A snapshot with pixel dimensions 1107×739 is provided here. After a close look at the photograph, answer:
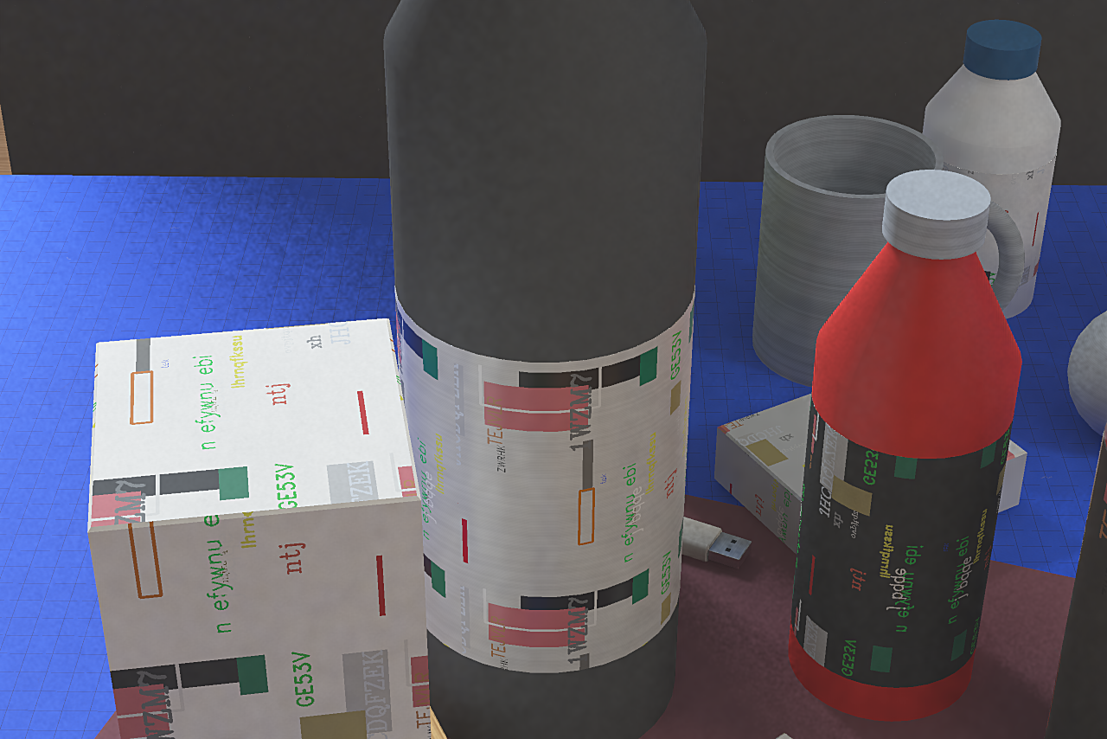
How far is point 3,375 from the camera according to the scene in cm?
82.6

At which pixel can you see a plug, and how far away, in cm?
(713, 544), 72.3 cm

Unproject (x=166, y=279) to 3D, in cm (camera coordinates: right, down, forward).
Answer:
(-17.1, -4.0, 88.8)

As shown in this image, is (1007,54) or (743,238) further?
(743,238)

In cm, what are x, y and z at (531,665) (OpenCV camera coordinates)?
(-0.7, 9.1, 61.7)

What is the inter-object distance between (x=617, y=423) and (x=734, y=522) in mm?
184

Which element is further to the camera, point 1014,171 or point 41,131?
point 41,131

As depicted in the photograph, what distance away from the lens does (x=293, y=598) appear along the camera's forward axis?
0.451m

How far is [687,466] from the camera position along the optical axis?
30.55 inches

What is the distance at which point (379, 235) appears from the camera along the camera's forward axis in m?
0.921

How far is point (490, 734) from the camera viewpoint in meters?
0.638

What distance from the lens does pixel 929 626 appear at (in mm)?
636

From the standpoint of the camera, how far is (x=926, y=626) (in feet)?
2.086

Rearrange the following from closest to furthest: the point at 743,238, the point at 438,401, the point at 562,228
the point at 562,228, the point at 438,401, the point at 743,238

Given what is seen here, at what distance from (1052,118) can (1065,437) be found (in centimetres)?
13.4

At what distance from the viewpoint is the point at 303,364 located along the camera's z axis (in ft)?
1.586

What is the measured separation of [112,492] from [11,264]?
48.6 cm
